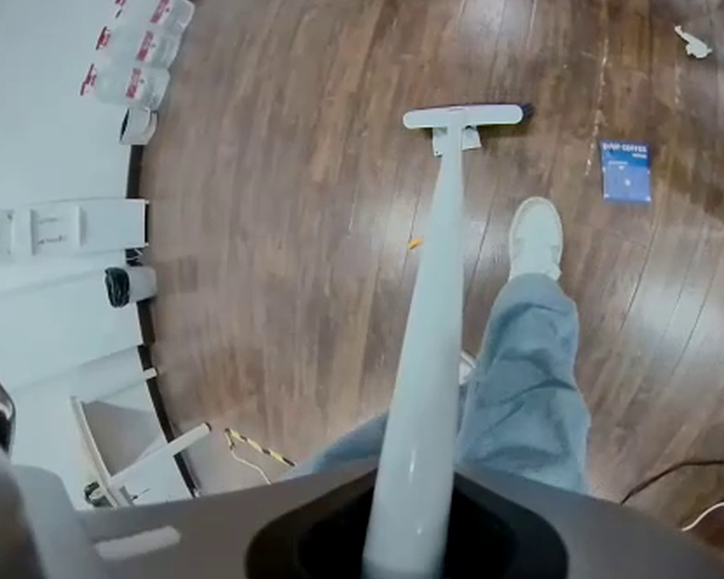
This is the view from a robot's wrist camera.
1. The packet located at x=625, y=171 is how far from point x=185, y=370? No need to be exact.
Around 2115 millimeters
2. Point x=382, y=238 is how far from point x=550, y=196? No need to be exact.
Around 382 millimeters
3. Point x=494, y=185 is how far from point x=644, y=396? No need to be exact.
Around 571 millimeters
